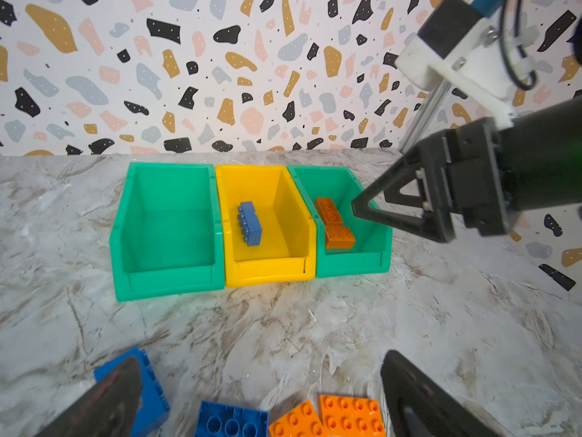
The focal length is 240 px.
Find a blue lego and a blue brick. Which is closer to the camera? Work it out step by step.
Blue lego: pixel (250, 223), depth ≈ 37.0 cm
Blue brick: pixel (231, 420), depth ≈ 21.7 cm
Depths: 21.7 < 37.0
Answer: blue brick
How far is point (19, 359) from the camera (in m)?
0.24
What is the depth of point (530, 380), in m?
0.31
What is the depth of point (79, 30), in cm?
38.2
